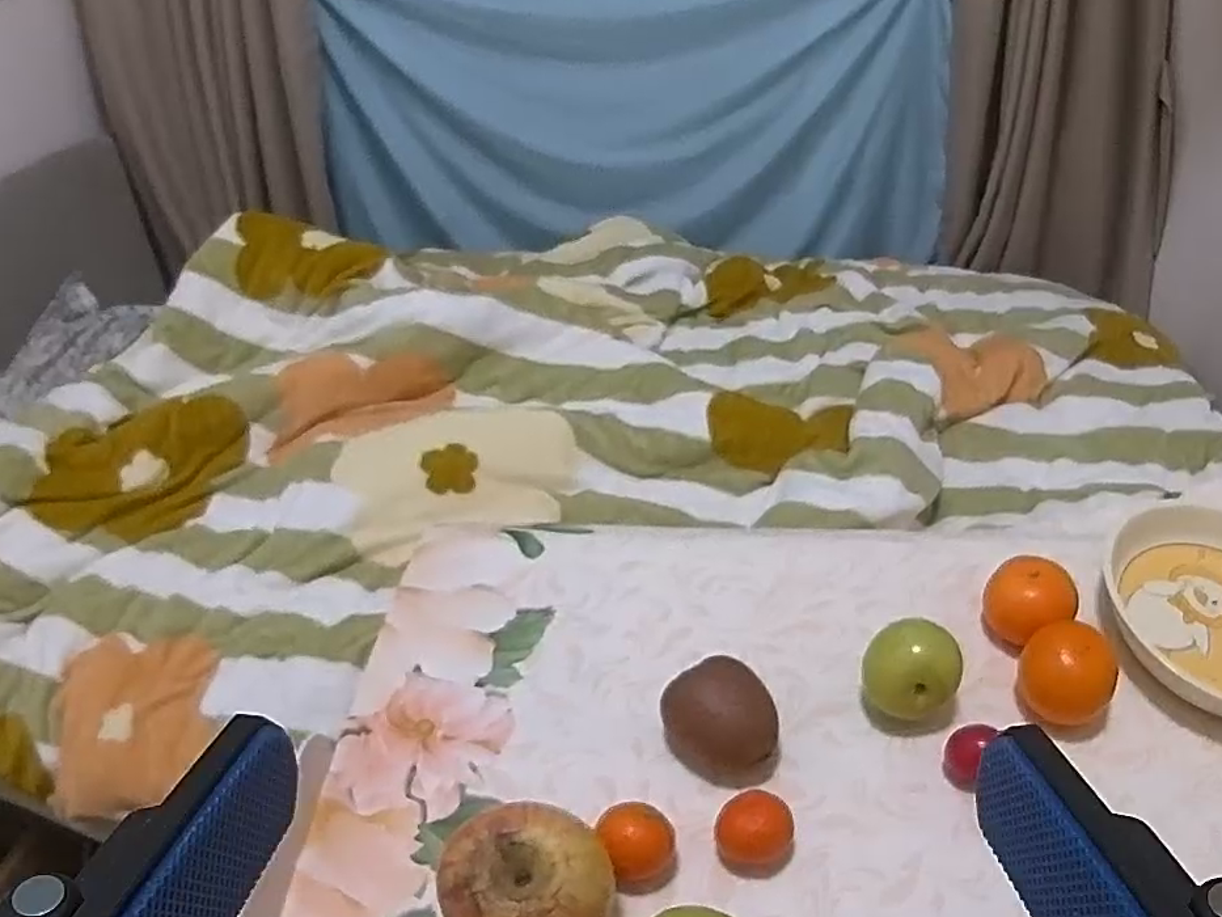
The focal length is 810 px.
[request] Turn this picture through a half turn: is the yellow bowl located at (1172, 523) then on the left or right of it?
[reply] left
[request] Starting at the middle of the photo, does the path to the yellow bowl located at (1172, 523) head away from or towards the left border?
[reply] away from
